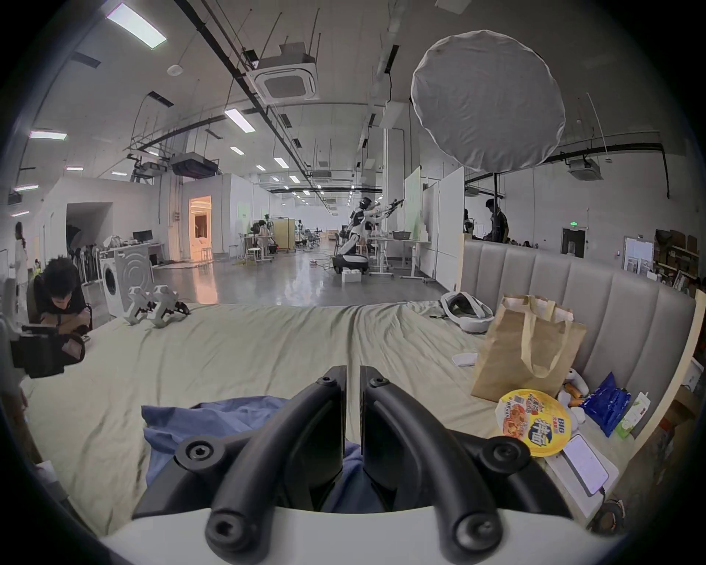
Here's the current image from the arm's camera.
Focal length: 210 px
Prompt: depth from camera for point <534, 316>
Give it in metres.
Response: 0.289 metres.

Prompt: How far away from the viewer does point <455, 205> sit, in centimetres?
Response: 252.5 centimetres.

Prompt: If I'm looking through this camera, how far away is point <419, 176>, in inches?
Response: 135.7 inches.

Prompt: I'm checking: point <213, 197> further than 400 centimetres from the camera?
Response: Yes.

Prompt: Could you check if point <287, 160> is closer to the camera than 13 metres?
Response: Yes.

